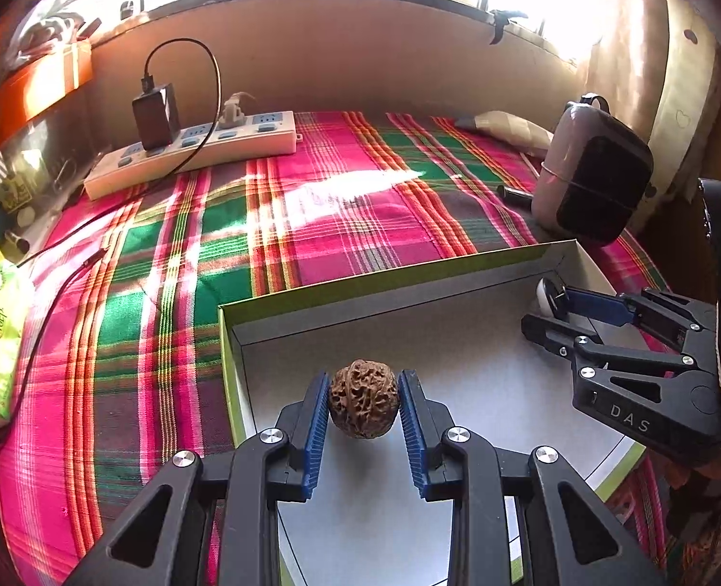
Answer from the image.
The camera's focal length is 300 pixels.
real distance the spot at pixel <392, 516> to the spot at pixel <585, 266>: 8.2 in
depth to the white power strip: 9.8 in
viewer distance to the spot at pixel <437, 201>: 9.5 in
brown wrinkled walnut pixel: <364, 398>
